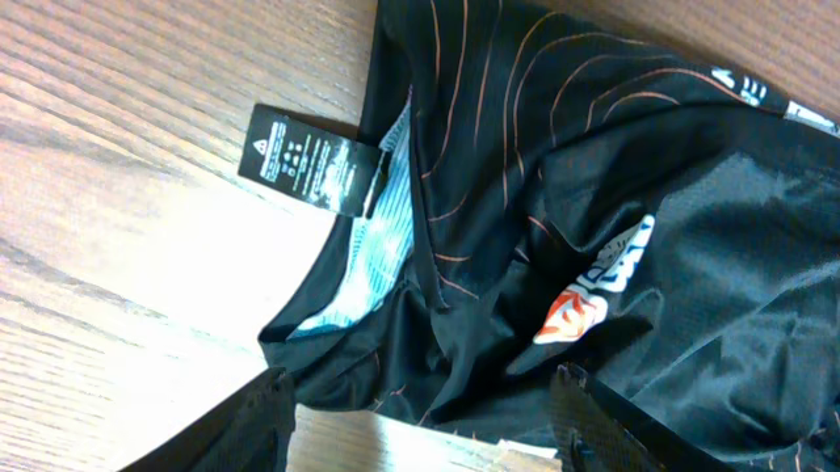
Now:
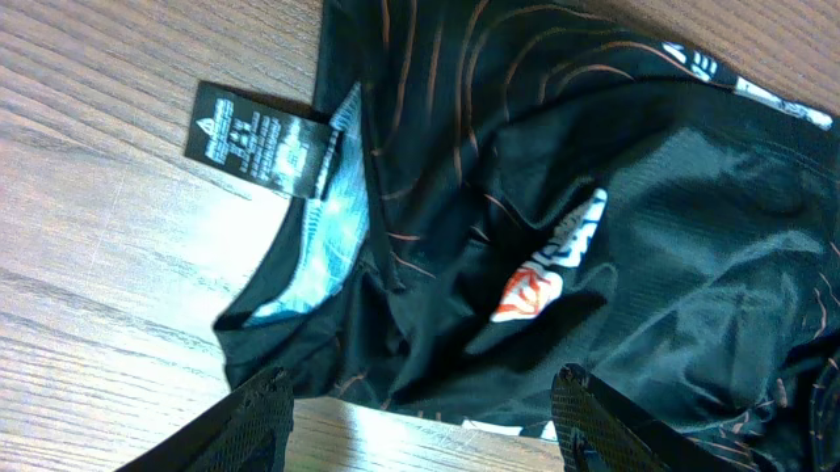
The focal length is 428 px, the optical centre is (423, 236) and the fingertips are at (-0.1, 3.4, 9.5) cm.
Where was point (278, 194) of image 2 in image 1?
[325, 212]
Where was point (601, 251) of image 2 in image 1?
[647, 276]
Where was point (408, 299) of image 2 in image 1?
[451, 319]
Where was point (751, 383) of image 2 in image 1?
[802, 414]
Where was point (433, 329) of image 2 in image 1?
[475, 349]
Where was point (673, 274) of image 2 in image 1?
[720, 300]
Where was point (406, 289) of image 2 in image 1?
[449, 308]
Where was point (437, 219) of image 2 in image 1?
[482, 241]
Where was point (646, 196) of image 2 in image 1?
[693, 221]
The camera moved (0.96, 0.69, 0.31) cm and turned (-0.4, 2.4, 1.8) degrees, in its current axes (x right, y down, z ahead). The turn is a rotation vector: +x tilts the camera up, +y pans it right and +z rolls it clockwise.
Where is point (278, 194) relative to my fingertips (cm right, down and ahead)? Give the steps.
Match in image 1: (325, 212)
Lens distortion: small
Without the rotation = (325, 212) rotated by (0.4, -2.4, -1.8) degrees = (305, 212)
Shift in x = 305 - 278 = 27 px
Pixels from centre = 305 - 423 = -118 px
Depth = (focal length × move right - pixels from centre × move ahead) / shift = (428 × 0.96 - (-118) × 0.31) / 27 = (410.88 - (-36.58)) / 27 = 447.46 / 27 = 16.6 cm
Right of the camera = (x - centre x) × depth / focal length = (278 - 423) × 16.6 / 428 = -5.6 cm
Down from the camera = (y - centre y) × depth / focal length = (194 - 236) × 16.6 / 428 = -1.6 cm
From the fingertips = (right, down, depth) - fingertips = (-5.6, -1.6, 16.6) - (-0.1, 3.4, 9.5) = (-5.5, -5.0, 7.1) cm
Between the fingers? no
